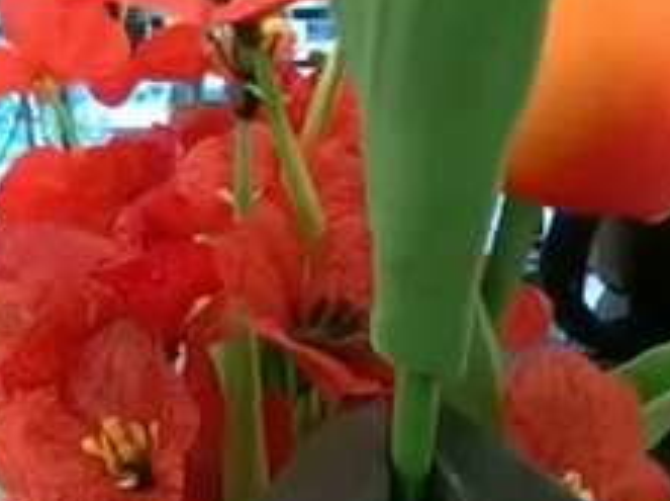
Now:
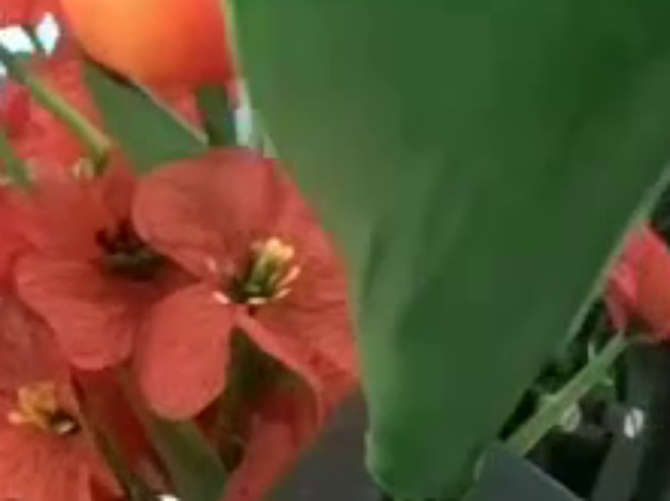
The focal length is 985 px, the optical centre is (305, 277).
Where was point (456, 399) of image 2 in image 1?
moved
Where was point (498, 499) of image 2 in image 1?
on the gripper
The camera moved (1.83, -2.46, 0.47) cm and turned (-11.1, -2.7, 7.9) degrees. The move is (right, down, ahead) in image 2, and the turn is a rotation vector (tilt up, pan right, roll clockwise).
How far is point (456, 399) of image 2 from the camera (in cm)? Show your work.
In image 1: it moved, so can't triangulate
Depth ≈ 8.1 cm
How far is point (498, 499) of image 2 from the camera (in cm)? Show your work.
In image 1: it moves with the camera, so can't triangulate
Depth ≈ 7.9 cm
